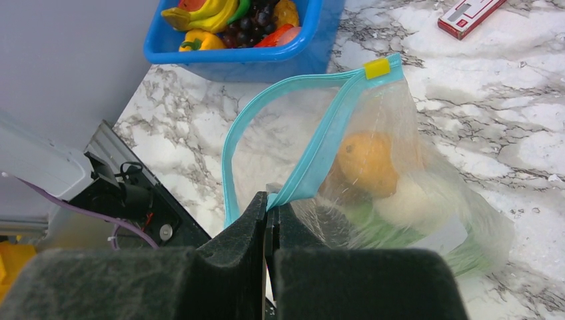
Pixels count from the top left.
Prompt: Which is closer to the camera if you compare the point at (517, 88) and the point at (129, 115)?
Response: the point at (517, 88)

Prompt: In this picture, how far from the camera is the point at (503, 253)? No need to be exact.
Response: approximately 286 millimetres

Prompt: Estimate how far from the lens the point at (483, 146) is. No need to be exact.
Response: approximately 324 millimetres

